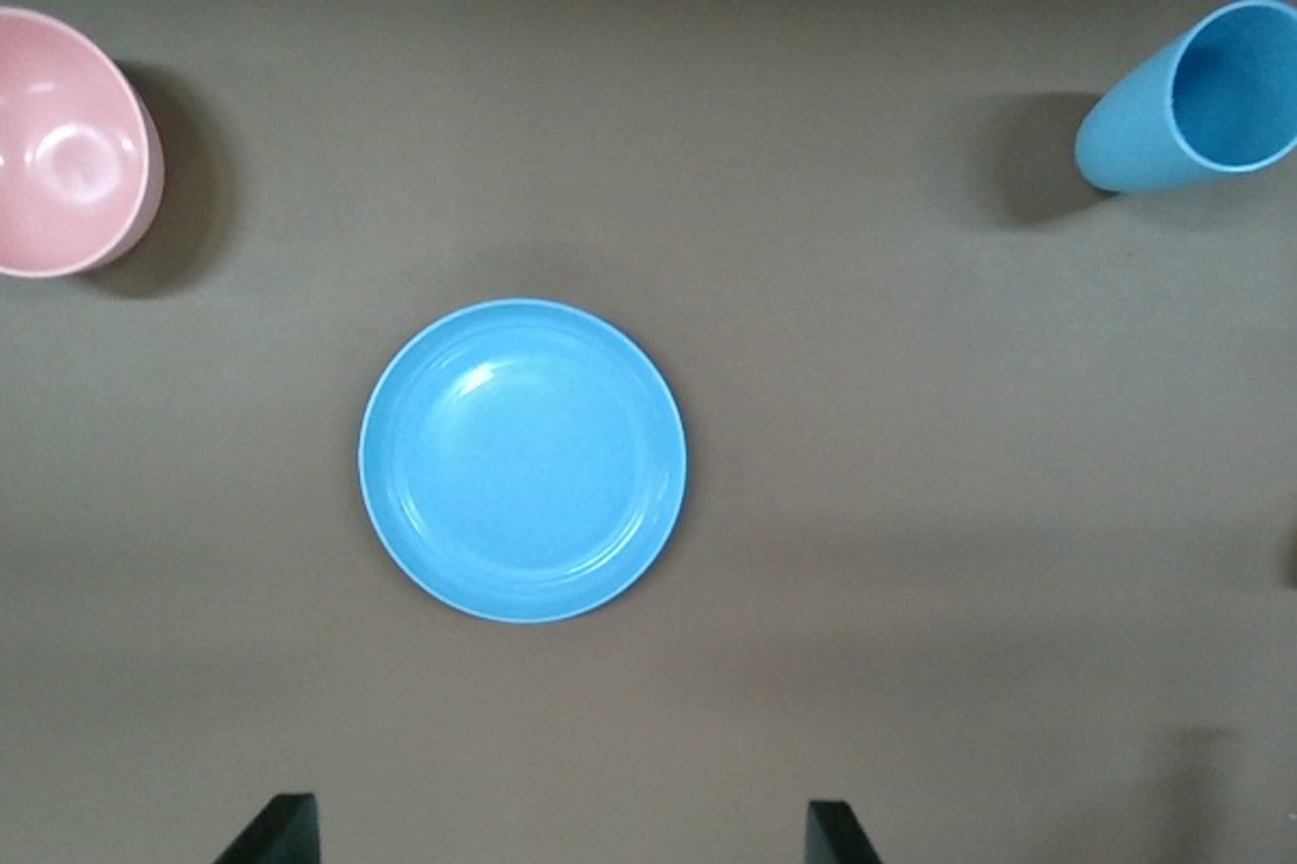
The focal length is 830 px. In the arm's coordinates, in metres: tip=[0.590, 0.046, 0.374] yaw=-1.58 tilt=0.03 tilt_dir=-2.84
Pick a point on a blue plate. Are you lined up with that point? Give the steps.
Blue plate: pixel (524, 459)
Going straight down, the gripper lands at: (597, 527)
Error right in the picture ≈ -0.045 m
Error up in the picture ≈ 0.044 m
Picture right, in the arm's axes = (cos(yaw), sin(yaw)) = (cos(-1.58), sin(-1.58)) = (-0.009, -1.000)
Picture up, in the arm's axes = (-sin(yaw), cos(yaw)) = (1.000, -0.009)
Move = error right × picture right + error up × picture up = -0.045 × (-0.009, -1.000) + 0.044 × (1.000, -0.009) = (0.044, 0.045) m
Target = tip + move = (0.590, 0.046) + (0.044, 0.045) = (0.634, 0.091) m
Length of the move = √(0.044² + 0.045²) = 0.063 m
Lined up (within 0.02 m)? 0.063 ≥ 0.02, so no
